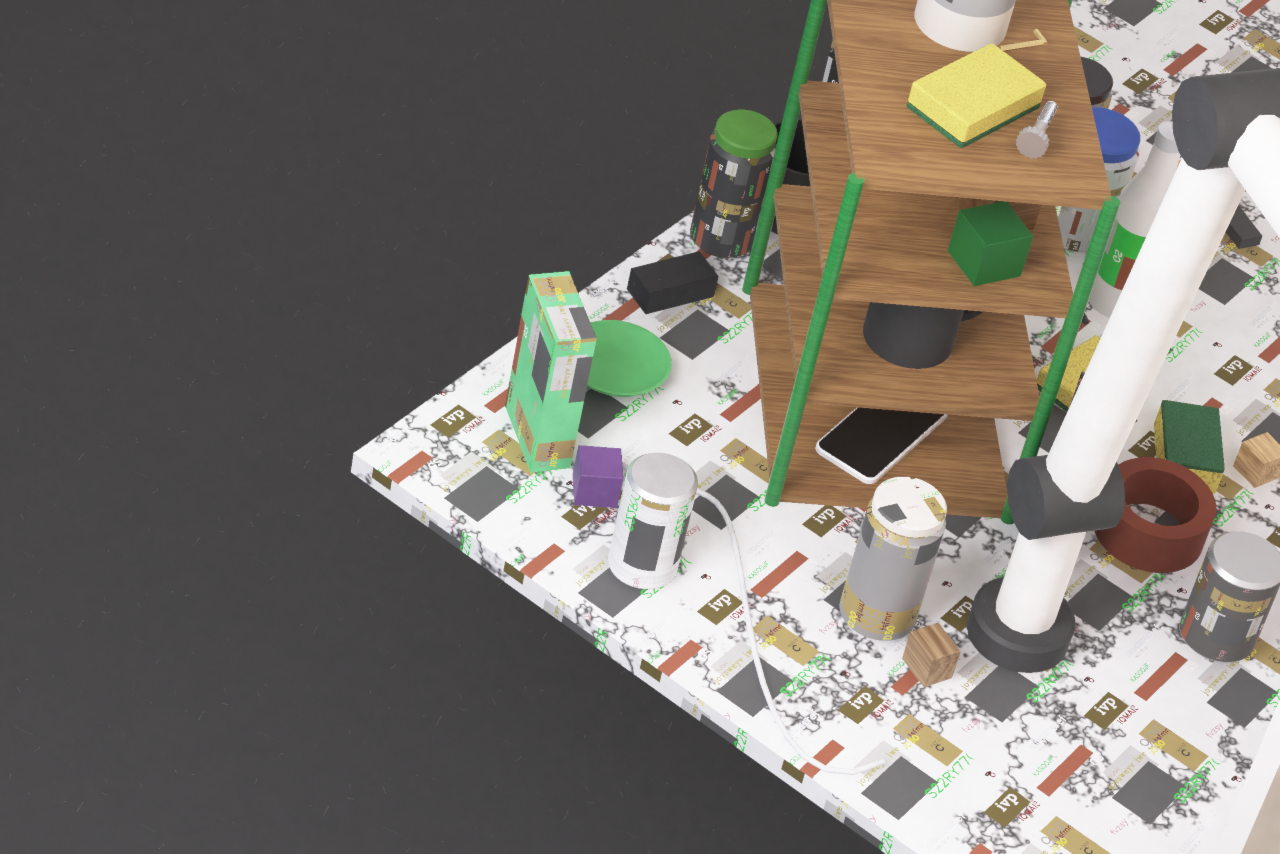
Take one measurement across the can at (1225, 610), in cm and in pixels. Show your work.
Actual size ~ 12.7 cm
Opposite edges: (1207, 658), (1256, 535)
Size in the image = sqrt((1256 - 1207)**2 + (658 - 535)**2) = 132 px
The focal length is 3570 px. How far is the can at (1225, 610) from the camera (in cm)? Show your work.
Distance = focal length * actual size / size in the image = 3570 * 12.7 / 132 = 343.5 cm
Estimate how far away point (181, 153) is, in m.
4.63
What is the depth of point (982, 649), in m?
3.32
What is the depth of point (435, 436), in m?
3.43
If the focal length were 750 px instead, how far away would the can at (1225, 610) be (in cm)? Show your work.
Distance = focal length * actual size / size in the image = 750 * 12.7 / 132 = 72.2 cm
